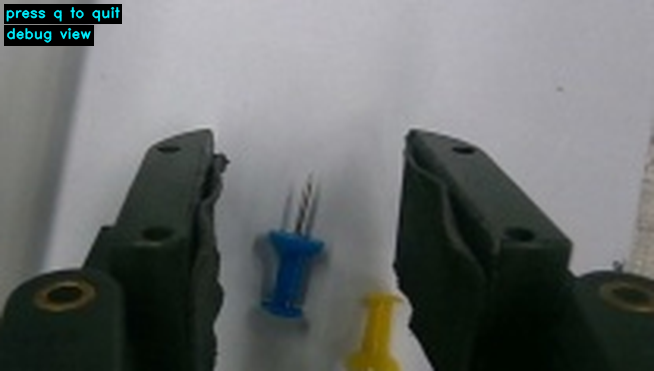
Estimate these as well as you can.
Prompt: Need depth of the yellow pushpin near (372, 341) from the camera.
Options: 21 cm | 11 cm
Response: 11 cm

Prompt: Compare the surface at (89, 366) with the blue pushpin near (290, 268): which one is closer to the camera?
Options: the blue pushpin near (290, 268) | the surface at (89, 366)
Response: the surface at (89, 366)

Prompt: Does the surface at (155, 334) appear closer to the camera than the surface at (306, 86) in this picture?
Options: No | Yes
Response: Yes

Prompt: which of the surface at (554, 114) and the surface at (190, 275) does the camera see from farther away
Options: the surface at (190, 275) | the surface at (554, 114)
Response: the surface at (554, 114)

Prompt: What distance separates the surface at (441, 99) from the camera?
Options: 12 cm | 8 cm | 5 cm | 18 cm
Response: 12 cm

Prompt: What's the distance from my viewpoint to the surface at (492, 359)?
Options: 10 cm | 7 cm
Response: 7 cm

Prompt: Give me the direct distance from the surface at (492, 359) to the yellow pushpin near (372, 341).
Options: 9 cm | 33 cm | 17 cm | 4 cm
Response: 4 cm

